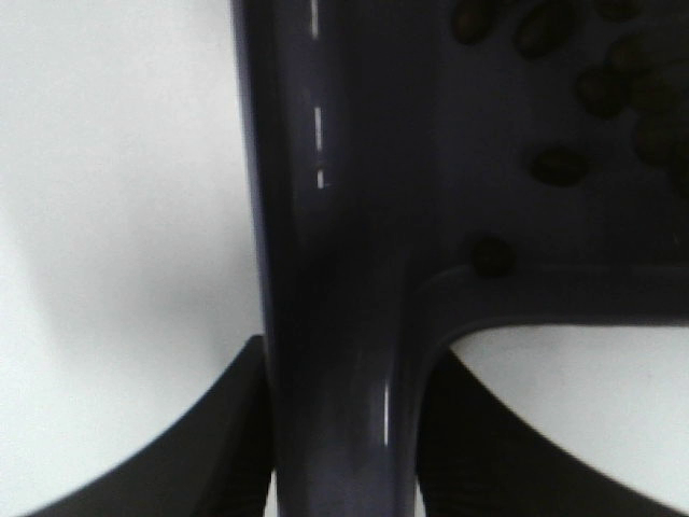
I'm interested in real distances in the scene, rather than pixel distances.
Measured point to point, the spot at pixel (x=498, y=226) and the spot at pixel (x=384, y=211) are 23 mm apart.
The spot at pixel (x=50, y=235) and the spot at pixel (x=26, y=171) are 15 mm apart.
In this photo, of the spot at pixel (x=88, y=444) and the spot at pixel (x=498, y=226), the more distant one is the spot at pixel (x=88, y=444).
